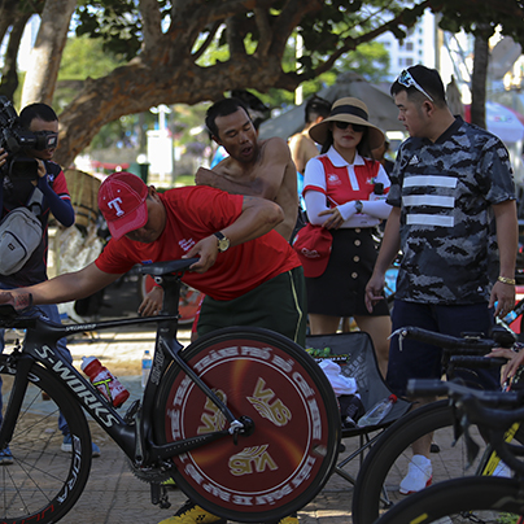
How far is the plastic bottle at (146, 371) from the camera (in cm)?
674.2
